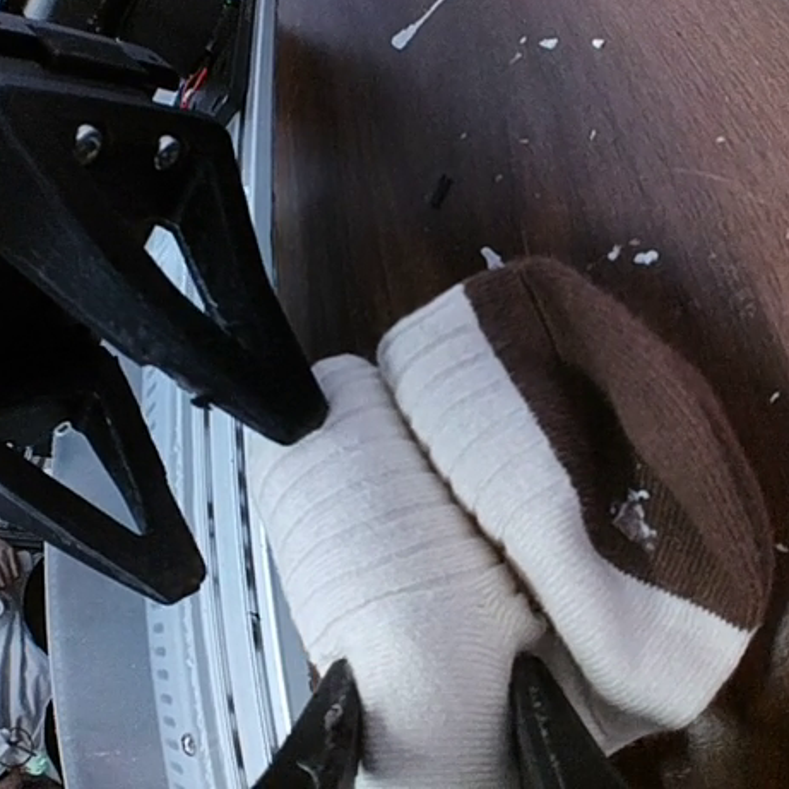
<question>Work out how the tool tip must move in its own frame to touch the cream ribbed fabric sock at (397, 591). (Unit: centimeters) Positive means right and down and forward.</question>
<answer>(-0.6, -2.8, -0.3)</answer>
